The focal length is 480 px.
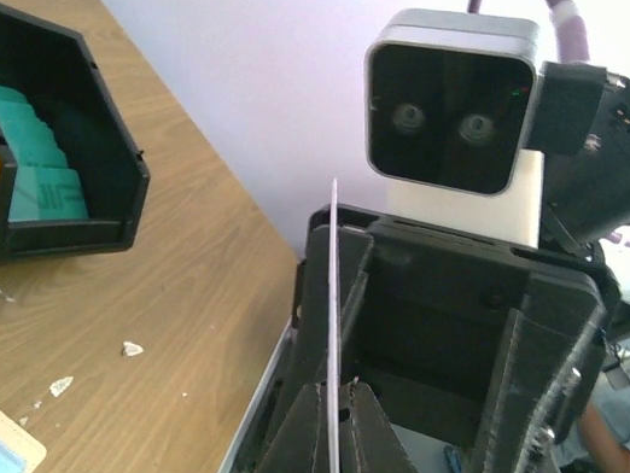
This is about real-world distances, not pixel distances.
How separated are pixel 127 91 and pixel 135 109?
1.04 inches

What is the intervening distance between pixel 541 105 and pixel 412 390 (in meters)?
0.097

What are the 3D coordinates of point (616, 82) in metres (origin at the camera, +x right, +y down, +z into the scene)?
(0.118, -0.060, 0.180)

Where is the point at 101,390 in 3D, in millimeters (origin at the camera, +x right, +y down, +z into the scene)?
(-154, 111, 345)

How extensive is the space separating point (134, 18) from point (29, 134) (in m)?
0.348

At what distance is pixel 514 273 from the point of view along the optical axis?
131 mm

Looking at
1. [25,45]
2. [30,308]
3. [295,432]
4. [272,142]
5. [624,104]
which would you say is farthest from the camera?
[272,142]

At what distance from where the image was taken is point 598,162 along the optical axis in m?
0.185

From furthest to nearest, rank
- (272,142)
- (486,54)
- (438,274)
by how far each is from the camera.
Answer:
(272,142) > (438,274) > (486,54)

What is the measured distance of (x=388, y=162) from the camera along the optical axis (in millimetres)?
140

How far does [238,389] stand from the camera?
0.461m

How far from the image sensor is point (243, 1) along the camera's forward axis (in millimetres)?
620

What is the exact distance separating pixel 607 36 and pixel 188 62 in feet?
1.762

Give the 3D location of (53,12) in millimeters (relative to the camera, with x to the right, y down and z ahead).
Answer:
(-282, -242, 520)

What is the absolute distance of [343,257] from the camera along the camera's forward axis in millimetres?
136

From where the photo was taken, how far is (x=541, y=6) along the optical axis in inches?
21.24

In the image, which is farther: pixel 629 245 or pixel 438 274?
pixel 629 245

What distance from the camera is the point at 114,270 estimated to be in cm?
40.9

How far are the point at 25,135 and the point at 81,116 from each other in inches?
1.72

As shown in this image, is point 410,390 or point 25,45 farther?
point 25,45

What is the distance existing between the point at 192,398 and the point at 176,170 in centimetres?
27.0

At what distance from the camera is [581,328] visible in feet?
0.370

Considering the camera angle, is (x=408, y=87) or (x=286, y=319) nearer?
(x=408, y=87)
